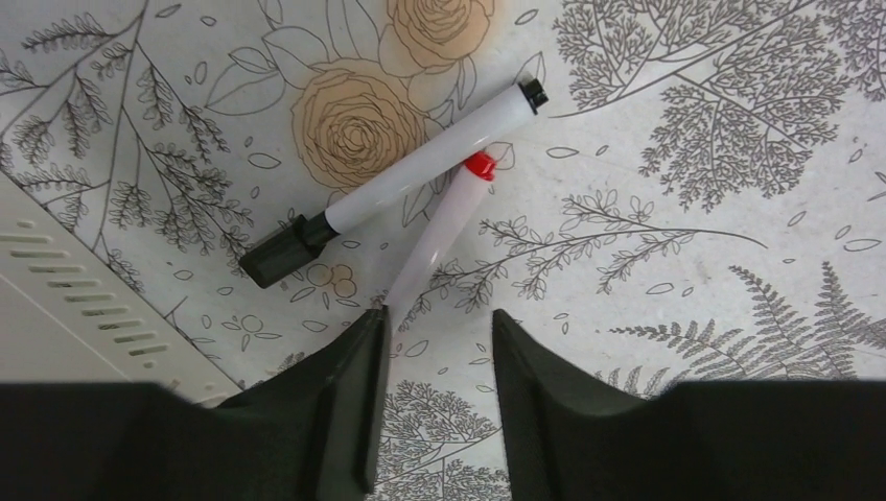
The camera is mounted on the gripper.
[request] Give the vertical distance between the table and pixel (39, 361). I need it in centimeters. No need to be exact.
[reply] Roughly 4 centimetres.
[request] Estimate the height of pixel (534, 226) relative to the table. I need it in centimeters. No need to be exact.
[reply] Roughly 0 centimetres.
